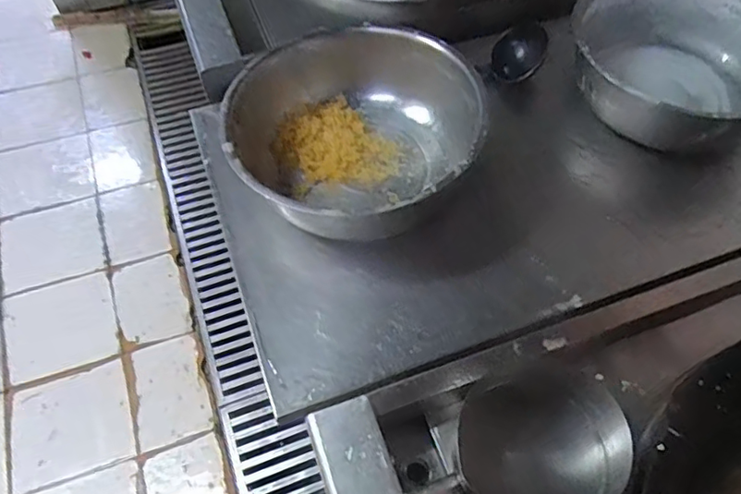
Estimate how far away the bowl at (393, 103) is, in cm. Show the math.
Edge pixels: (220, 126), (489, 126)
True size ≈ 41.7 cm
Size in the image = 489 − 220 = 269 px
Focal length ≈ 590 px
Distance from the camera = focal length × true size ÷ size in the image = 590 × 41.7 ÷ 269 = 91.5 cm
